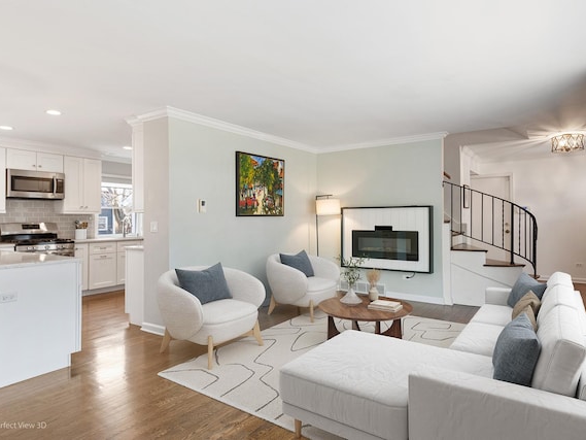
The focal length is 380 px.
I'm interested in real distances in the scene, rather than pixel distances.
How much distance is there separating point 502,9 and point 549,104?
7.74ft

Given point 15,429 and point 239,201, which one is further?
point 239,201

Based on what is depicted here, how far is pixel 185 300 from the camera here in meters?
3.19

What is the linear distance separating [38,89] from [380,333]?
395 cm

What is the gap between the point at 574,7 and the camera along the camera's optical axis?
2.08m

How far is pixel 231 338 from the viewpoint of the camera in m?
3.35

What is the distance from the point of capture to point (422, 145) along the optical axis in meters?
5.38

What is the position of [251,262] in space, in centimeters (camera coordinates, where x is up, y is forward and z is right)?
(-57, 513, -56)

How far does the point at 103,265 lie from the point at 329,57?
5.45 meters

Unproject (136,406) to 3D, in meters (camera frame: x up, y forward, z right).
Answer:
(-1.26, 2.58, -1.05)

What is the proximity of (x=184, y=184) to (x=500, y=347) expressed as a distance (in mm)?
3427

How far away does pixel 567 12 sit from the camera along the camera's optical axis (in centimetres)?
213

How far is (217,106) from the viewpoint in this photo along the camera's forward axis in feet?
13.1

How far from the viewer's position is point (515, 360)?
5.39 ft

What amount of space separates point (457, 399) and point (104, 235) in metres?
7.21

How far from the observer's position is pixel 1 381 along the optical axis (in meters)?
2.91

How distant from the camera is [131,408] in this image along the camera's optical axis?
2552mm

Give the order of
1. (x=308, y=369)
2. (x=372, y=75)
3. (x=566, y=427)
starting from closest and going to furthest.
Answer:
(x=566, y=427) < (x=308, y=369) < (x=372, y=75)

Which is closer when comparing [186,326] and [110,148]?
[186,326]

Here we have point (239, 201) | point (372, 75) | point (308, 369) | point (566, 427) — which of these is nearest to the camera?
point (566, 427)

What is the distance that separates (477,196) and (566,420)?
7256 millimetres

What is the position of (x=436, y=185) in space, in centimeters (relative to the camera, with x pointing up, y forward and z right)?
(49, 529, 205)

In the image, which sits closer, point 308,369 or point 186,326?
point 308,369
